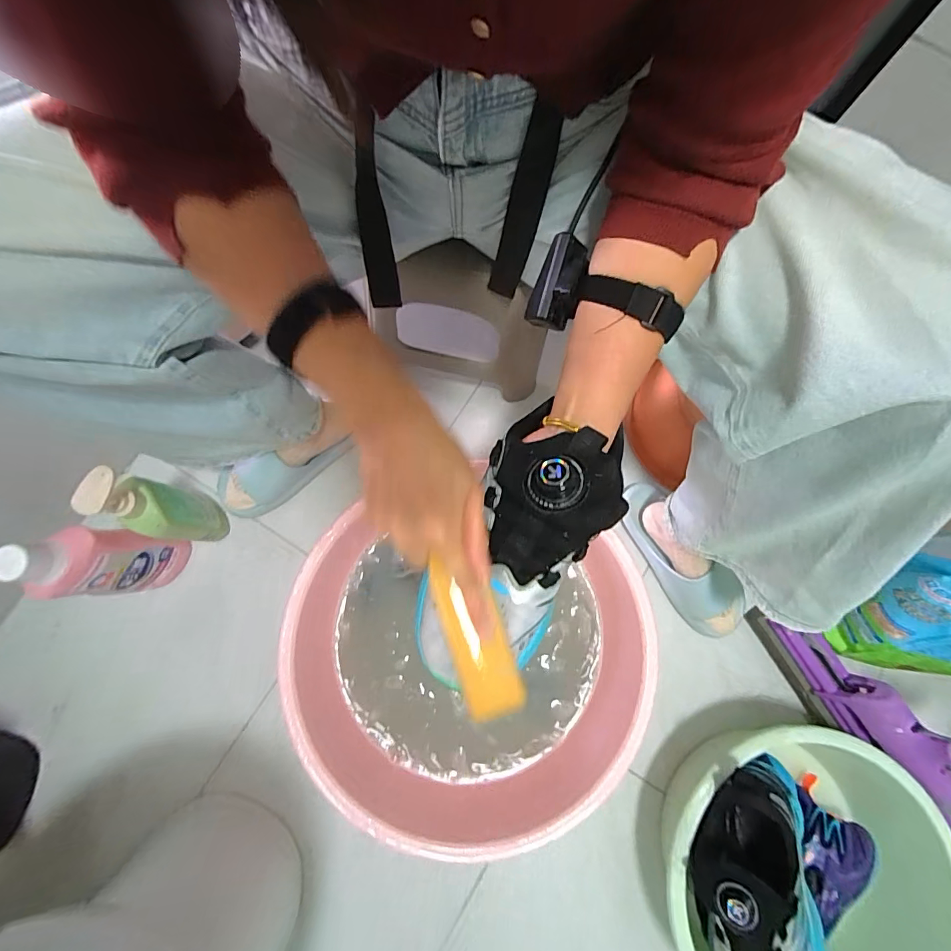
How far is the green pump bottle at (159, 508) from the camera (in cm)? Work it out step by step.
Edge pixels: (75, 489), (230, 528)
Real size ≈ 21.2 cm
Size in pixels = √((230 - 75)² + (528 - 489)²) = 160 px
Focal length ≈ 440 px
Depth = focal length × real size / size in pixels = 440 × 21.2 / 160 = 58.3 cm
